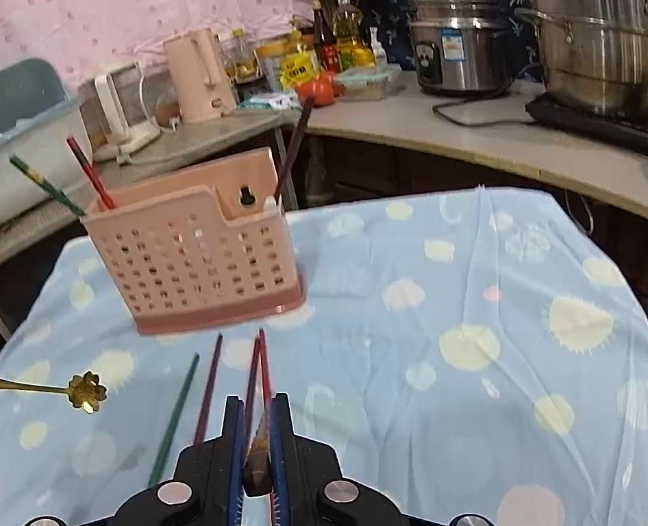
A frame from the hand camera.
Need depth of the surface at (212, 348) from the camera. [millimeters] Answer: approximately 384 mm
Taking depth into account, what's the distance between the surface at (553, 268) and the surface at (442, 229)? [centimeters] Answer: approximately 13.9 cm
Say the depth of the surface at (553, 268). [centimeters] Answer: approximately 38.2 cm
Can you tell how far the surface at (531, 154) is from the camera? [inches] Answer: approximately 23.8 in
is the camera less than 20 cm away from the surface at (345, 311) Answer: no
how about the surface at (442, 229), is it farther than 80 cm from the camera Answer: no
